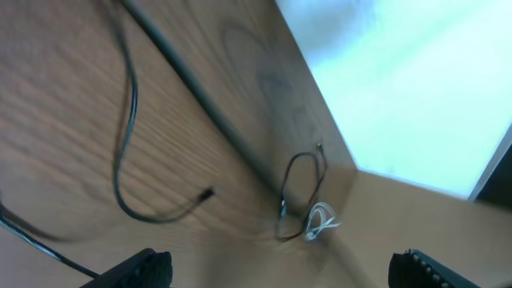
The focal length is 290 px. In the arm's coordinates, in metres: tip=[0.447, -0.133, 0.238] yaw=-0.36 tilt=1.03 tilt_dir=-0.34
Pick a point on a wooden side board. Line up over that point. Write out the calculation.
Wooden side board: at (60, 88)
Where the gripper would land: left of the picture
Gap right in the picture: about 0.052 m
Gap up in the picture: about 0.023 m
Picture right, in the arm's axes = (cos(yaw), sin(yaw)) = (cos(-0.36), sin(-0.36)) = (0.936, -0.352)
Picture up, in the arm's axes = (-sin(yaw), cos(yaw)) = (0.352, 0.936)
Move = gap right * picture right + gap up * picture up = 0.052 * (0.936, -0.352) + 0.023 * (0.352, 0.936) = (0.057, 0.003) m
Goal = tip + move = (0.447, -0.133) + (0.057, 0.003) = (0.504, -0.130) m
Distance to move = sqrt(0.057^2 + 0.003^2) = 0.057 m
Lined up already (within 0.02 m)? 0.057 >= 0.02, so no
